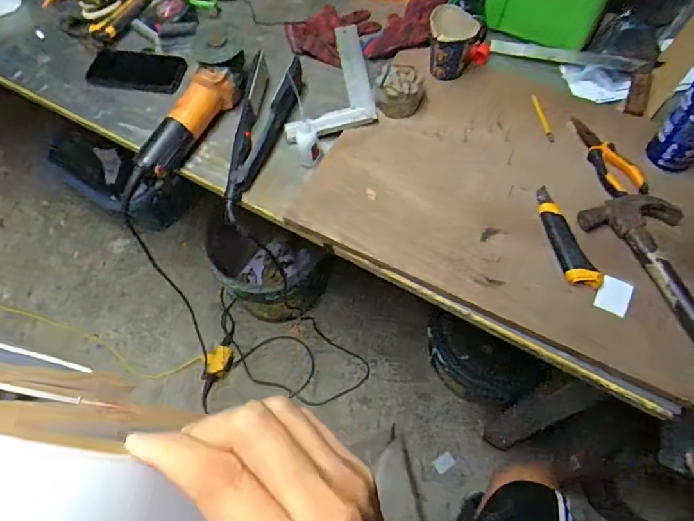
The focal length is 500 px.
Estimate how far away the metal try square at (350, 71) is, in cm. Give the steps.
Edges: (336, 28), (360, 125)
Physical span across the view ≈ 17.0 cm
Apparent span = √((360 − 336)² + (125 − 28)²) = 100 px
Depth = focal length × physical span / apparent span = 500 × 17.0 / 100 = 85.0 cm
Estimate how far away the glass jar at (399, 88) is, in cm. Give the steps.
Edges: (398, 64), (398, 118)
Physical span across the view ≈ 8.7 cm
Apparent span = 118 − 64 = 54 px
Depth = focal length × physical span / apparent span = 500 × 8.7 / 54 = 80.6 cm
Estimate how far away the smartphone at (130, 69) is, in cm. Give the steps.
Edges: (89, 66), (183, 76)
Physical span across the view ≈ 17.4 cm
Apparent span = √((183 − 89)² + (76 − 66)²) = 95 px
Depth = focal length × physical span / apparent span = 500 × 17.4 / 95 = 91.6 cm
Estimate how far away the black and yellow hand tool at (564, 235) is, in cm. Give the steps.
Edges: (536, 191), (599, 288)
Physical span across the view ≈ 15.7 cm
Apparent span = √((599 − 536)² + (288 − 191)²) = 116 px
Depth = focal length × physical span / apparent span = 500 × 15.7 / 116 = 67.7 cm
